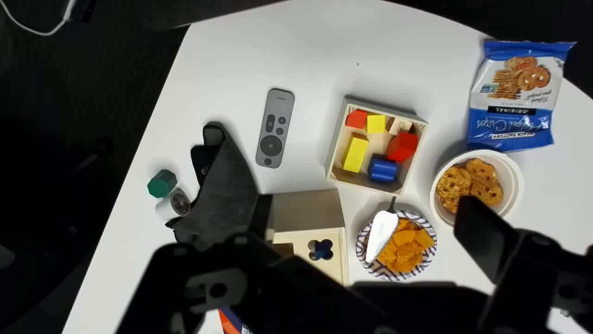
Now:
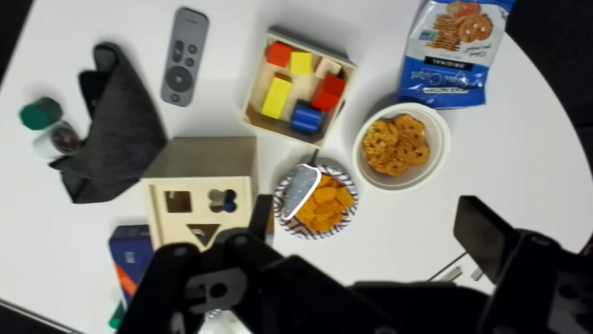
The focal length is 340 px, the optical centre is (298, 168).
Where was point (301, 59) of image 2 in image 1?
[376, 120]
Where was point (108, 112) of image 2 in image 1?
[215, 178]
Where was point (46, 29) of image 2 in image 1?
[169, 117]
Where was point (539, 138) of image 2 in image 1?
out of view
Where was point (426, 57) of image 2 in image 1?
[489, 107]
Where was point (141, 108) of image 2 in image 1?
[241, 173]
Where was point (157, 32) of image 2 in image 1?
[254, 110]
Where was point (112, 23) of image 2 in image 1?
[218, 107]
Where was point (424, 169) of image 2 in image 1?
[500, 208]
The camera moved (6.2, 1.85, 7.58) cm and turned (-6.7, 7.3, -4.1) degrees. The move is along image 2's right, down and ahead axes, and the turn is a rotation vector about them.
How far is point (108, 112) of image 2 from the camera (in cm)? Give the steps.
In image 1: (215, 178)
Lens distortion: small
Corrected for the turn = (215, 178) rotated by (6.7, -7.3, 4.1) degrees = (168, 130)
Disparity in x = 168 − 108 = 60 px
Pixels from centre = 168 − 298 = -130 px
Depth = (focal length × move right − pixels from centre × move ahead) ÷ disparity = (340 × 6.2 − (-130) × 7.58) ÷ 60 = (2108 − (-985.4)) ÷ 60 = 3093.4 ÷ 60 = 51.6 cm
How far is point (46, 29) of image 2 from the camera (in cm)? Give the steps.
In image 1: (169, 117)
Lens distortion: small
Corrected for the turn = (169, 117) rotated by (6.7, -7.3, 4.1) degrees = (118, 59)
Disparity in x = 118 − 46 = 72 px
Pixels from centre = 118 − 298 = -180 px
Depth = (focal length × move right − pixels from centre × move ahead) ÷ disparity = (340 × 6.2 − (-180) × 7.58) ÷ 72 = (2108 − (-1364.4)) ÷ 72 = 3472.4 ÷ 72 = 48.2 cm
